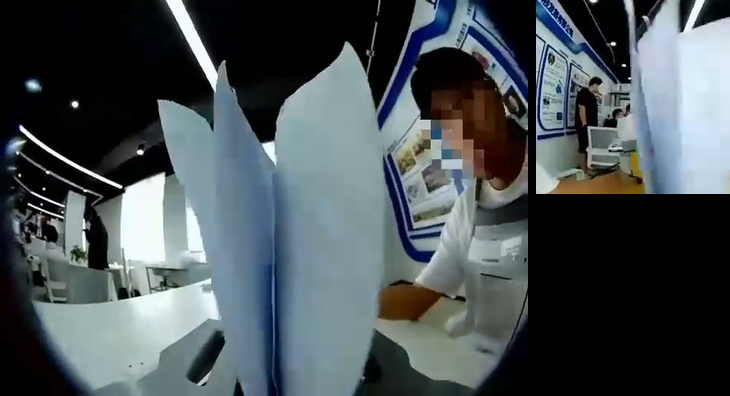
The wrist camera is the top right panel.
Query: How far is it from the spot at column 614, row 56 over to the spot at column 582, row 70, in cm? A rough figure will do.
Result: 200
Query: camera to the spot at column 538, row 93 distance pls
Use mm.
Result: 1926
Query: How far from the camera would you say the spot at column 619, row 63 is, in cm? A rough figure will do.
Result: 551
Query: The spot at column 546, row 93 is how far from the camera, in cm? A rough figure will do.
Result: 212
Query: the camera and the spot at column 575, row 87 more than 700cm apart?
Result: No.
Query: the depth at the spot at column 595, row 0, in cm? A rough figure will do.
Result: 216
